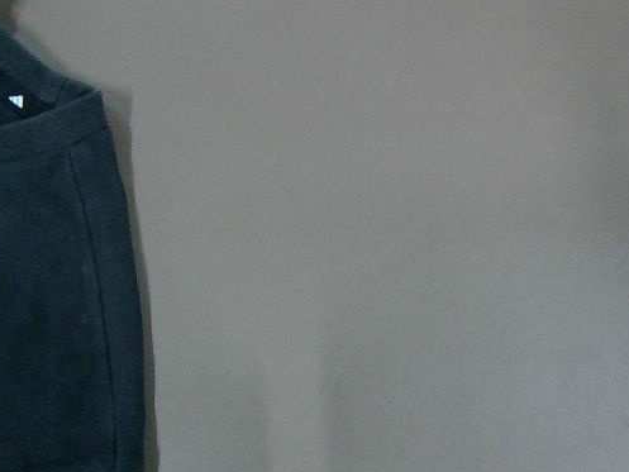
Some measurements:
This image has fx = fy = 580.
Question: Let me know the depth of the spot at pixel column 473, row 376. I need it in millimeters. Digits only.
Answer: 234

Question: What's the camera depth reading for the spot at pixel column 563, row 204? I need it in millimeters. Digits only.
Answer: 251

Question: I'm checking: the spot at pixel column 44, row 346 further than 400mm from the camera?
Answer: No

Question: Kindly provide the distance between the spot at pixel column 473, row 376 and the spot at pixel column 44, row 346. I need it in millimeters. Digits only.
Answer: 167

